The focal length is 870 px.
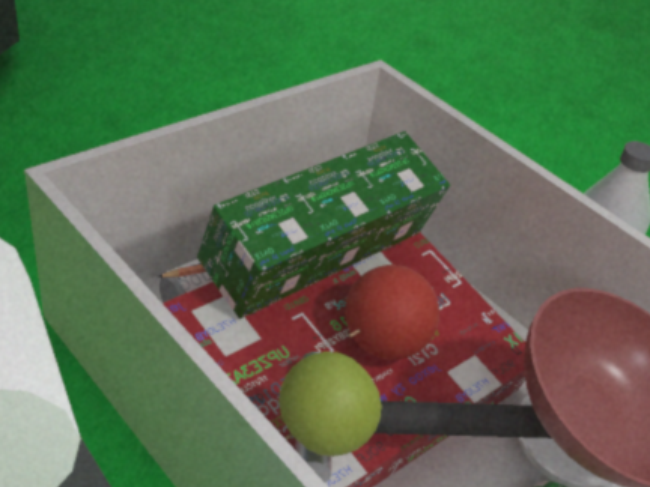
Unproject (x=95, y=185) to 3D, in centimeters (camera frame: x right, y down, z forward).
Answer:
(-20.0, -5.0, 75.7)

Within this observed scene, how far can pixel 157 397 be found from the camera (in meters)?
0.658

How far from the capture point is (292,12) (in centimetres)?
137.8

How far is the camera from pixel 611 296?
0.653 meters

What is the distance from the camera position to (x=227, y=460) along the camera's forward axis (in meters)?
0.592

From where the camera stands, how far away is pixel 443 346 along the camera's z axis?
76.1 cm

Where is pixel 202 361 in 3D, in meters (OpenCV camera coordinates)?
(-0.082, 0.079, 0.578)

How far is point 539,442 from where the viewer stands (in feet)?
2.519

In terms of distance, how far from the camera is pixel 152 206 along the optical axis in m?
0.817

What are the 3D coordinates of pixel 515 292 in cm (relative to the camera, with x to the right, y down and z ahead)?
(19.3, 5.0, 87.9)

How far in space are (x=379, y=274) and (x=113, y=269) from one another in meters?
0.210

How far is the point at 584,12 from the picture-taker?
1517mm

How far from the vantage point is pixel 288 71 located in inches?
48.59

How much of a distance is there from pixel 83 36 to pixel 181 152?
0.528 meters
